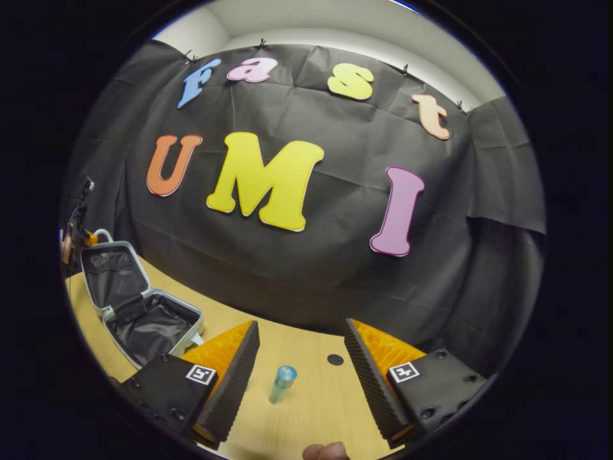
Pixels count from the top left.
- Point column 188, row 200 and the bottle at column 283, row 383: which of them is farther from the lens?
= point column 188, row 200
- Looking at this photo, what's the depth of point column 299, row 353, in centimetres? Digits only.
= 47.2
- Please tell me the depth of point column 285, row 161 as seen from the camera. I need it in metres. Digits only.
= 0.594
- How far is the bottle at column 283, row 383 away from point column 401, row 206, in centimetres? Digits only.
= 59.7
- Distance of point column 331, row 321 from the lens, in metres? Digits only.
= 0.614
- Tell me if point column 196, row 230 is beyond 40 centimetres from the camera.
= Yes.
